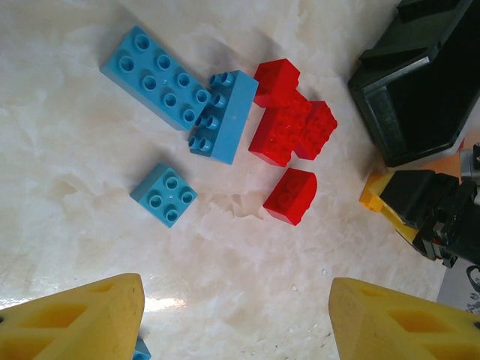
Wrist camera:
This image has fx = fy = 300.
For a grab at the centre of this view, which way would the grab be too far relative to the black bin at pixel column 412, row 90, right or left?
Left
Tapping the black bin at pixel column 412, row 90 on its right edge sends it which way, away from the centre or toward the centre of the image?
Toward the centre
